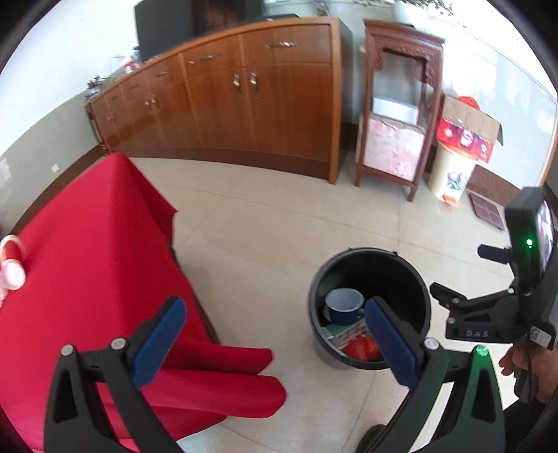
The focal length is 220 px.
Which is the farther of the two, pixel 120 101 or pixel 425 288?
pixel 120 101

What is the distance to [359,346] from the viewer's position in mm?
397

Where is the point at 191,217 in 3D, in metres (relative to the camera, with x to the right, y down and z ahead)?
(-0.362, -0.087, 0.901)

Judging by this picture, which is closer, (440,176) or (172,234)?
(172,234)

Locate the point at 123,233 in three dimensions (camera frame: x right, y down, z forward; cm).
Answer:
(-17.4, -0.5, 20.5)

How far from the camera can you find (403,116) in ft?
2.389

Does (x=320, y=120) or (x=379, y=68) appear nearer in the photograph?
(x=379, y=68)

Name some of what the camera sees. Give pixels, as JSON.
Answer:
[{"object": "red-draped tabletop", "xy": [87, 251]}]

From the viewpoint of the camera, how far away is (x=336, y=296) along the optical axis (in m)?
0.446

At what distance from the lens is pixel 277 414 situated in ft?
1.276

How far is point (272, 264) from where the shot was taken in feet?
2.306

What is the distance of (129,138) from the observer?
140.9 cm

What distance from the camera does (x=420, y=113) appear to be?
0.698m

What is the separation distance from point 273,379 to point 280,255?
43.0 centimetres

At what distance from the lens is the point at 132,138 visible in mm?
1395

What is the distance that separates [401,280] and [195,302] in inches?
17.20

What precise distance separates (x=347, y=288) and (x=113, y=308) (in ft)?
1.494

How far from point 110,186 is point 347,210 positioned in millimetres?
814
